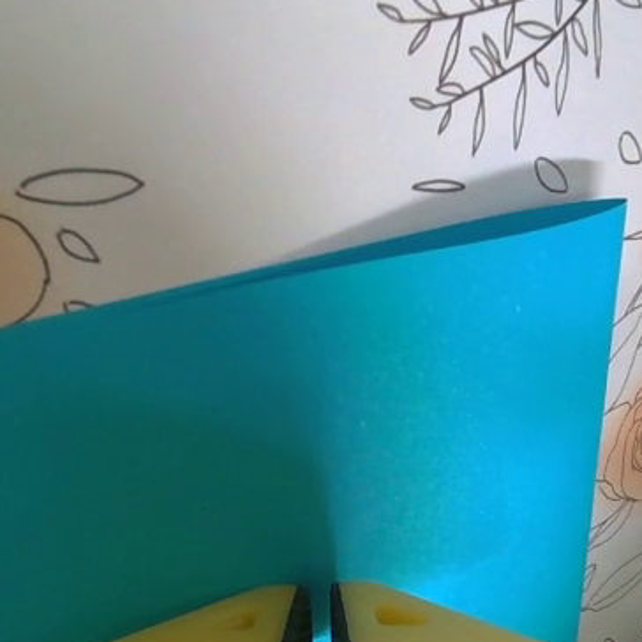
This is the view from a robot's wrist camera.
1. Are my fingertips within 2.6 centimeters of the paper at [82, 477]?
No
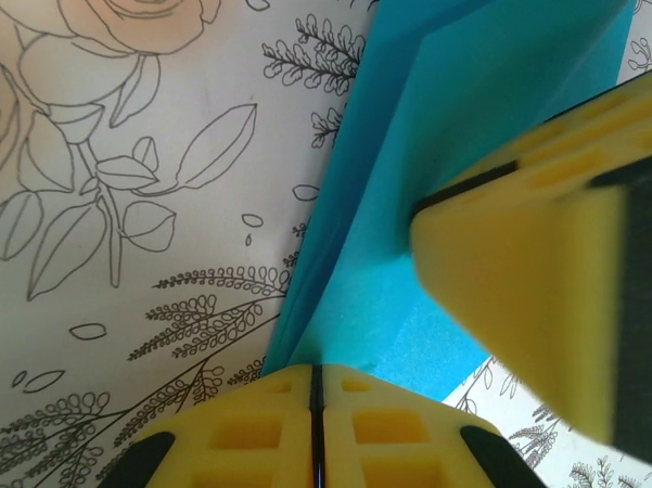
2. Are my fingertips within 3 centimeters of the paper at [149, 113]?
No
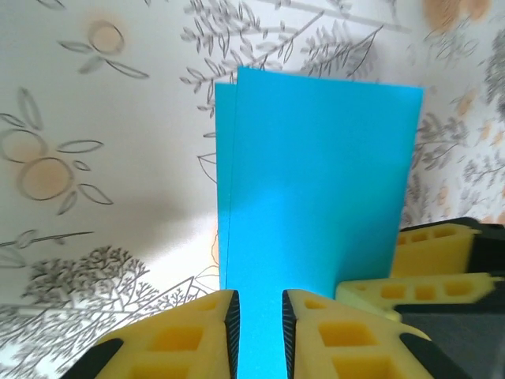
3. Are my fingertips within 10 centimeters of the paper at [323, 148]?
Yes
